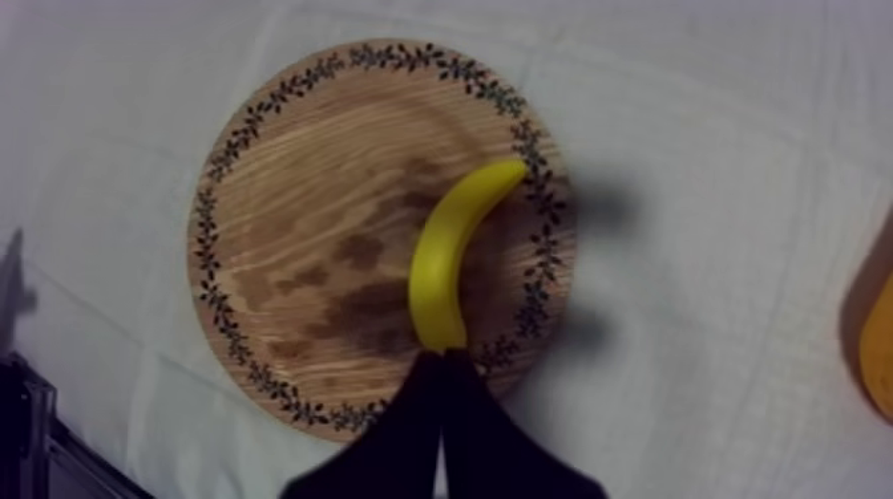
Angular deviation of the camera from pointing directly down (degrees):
11 deg
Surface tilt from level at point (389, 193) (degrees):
2 deg
